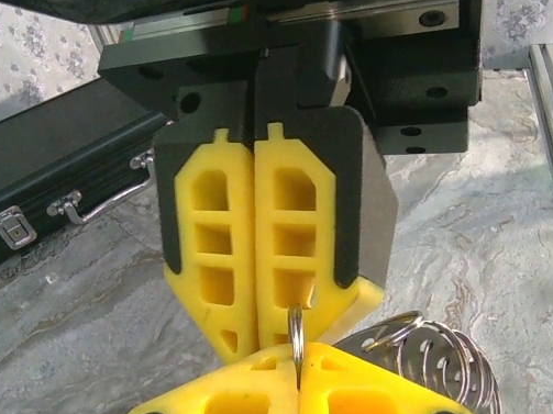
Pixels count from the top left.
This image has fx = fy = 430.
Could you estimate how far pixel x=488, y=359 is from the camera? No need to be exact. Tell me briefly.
27 centimetres from the camera.
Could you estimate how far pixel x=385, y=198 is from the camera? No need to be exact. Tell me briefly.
11 centimetres from the camera.
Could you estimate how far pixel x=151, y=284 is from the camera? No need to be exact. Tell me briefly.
38 centimetres from the camera.
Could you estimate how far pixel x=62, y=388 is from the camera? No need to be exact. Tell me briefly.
31 centimetres from the camera.
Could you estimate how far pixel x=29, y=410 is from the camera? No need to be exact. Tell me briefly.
31 centimetres from the camera.
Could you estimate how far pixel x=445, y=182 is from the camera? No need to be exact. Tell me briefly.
41 centimetres from the camera.
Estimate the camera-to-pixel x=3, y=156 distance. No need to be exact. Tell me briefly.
About 47 centimetres from the camera.
